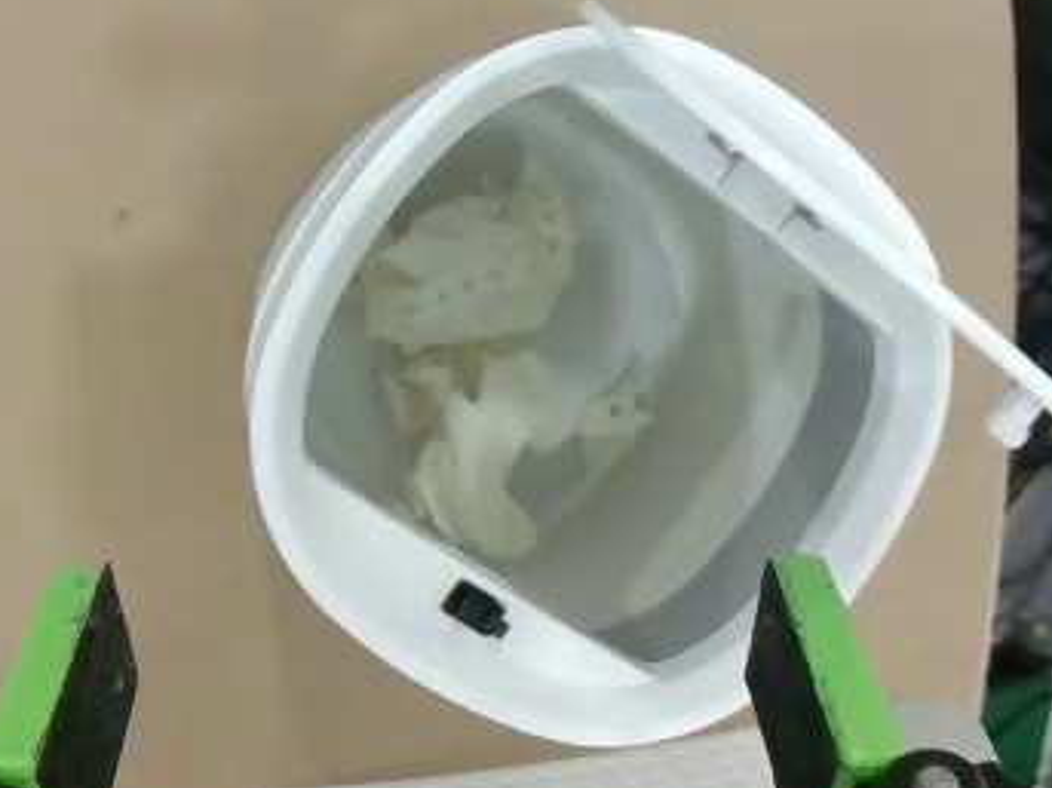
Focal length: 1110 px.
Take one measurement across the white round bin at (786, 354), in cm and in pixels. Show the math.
True span ≈ 12.6 cm
Opposite edges: (344, 625), (837, 133)
Span in the image = √((837 - 344)² + (625 - 133)²) = 697 px
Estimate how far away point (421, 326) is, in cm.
30.6
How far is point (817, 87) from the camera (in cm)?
35.0
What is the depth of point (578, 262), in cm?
33.2
